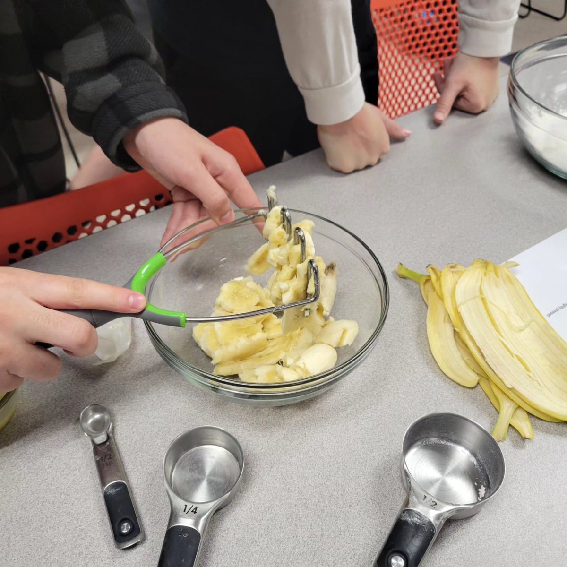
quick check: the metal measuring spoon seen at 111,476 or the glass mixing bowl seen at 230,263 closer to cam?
metal measuring spoon

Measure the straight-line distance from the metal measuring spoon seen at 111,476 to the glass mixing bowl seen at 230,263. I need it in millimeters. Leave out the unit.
243

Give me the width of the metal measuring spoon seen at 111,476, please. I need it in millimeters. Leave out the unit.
20

